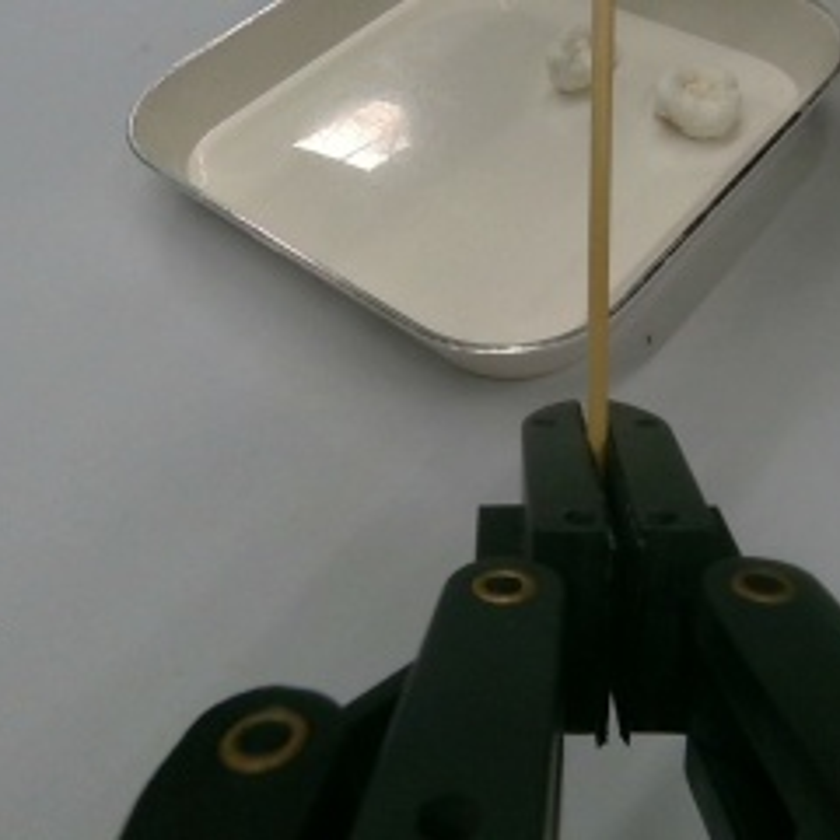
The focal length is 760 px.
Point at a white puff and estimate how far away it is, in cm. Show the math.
Position in the image: (698, 96)
Edges: (656, 103), (740, 103)
Size in pixels = 740 − 656 = 84 px
Actual size ≈ 2.1 cm
Depth = focal length × actual size ÷ size in pixels = 760 × 2.1 ÷ 84 = 19.0 cm
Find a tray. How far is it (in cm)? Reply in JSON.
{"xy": [369, 127], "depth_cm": 21.4}
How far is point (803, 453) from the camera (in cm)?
14.8
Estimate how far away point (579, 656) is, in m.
0.077
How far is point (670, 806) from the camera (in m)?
0.116
